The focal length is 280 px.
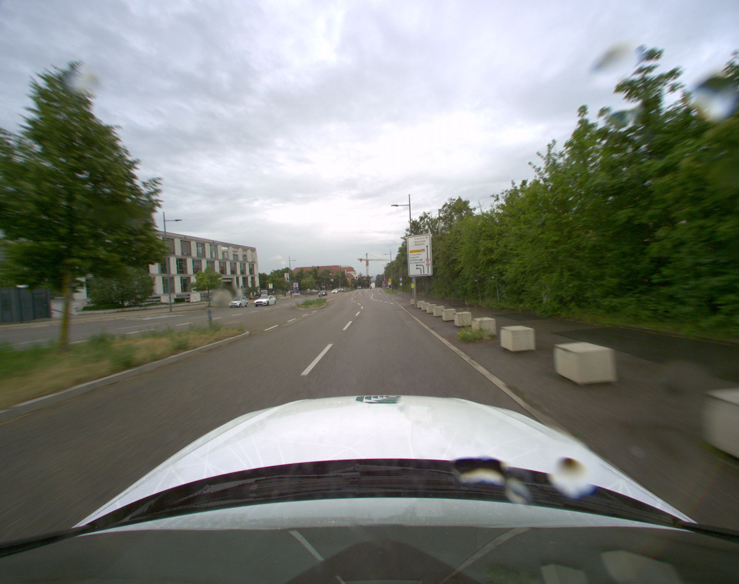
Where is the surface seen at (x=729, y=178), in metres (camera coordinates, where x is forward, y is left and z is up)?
(5.19, -6.66, 2.08)

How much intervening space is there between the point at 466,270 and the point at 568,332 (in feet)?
38.7

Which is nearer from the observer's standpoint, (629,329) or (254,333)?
(629,329)

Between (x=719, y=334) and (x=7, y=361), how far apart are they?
14.9m

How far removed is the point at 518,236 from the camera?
13.7m

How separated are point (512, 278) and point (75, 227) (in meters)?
15.9

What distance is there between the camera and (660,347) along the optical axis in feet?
17.8

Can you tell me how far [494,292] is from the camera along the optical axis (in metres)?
17.1

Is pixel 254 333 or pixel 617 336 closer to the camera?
pixel 617 336

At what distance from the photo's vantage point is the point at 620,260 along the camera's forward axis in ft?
27.0

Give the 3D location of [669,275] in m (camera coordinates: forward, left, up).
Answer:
(6.83, -7.29, 0.37)

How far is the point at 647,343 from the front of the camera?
222 inches

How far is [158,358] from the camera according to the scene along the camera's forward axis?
6061 millimetres

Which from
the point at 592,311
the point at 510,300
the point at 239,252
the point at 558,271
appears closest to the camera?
the point at 592,311

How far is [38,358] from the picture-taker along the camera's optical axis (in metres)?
6.12

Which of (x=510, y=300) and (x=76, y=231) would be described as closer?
(x=76, y=231)

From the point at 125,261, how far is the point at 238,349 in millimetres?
4183

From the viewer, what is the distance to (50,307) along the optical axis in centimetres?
2296

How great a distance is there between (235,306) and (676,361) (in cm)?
4122

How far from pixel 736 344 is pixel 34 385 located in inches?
466

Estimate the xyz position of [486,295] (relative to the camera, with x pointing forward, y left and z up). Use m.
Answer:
(20.36, -8.21, -0.39)

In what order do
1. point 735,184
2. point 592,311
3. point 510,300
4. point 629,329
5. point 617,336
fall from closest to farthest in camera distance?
point 735,184, point 617,336, point 629,329, point 592,311, point 510,300

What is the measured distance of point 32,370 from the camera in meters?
5.25
